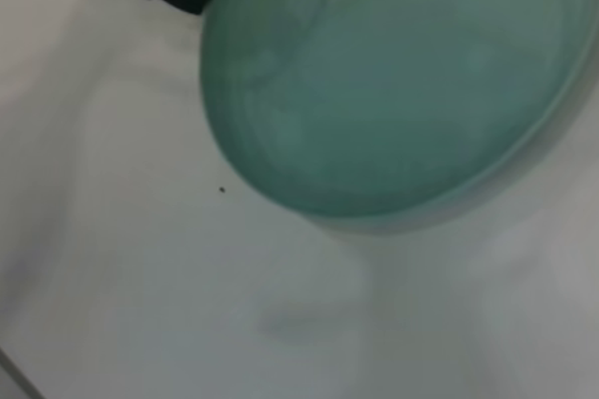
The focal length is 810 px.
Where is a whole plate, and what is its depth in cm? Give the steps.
Location: (401, 97)
Opposite edges: (204, 109), (559, 109)
Apparent size = 559 − 204 = 355 px
Real size ≈ 17.4 cm
Distance = focal length × real size / apparent size = 810 × 17.4 / 355 = 39.7 cm
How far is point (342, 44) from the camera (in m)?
0.403
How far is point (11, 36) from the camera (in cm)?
55.1
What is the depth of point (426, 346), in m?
0.356
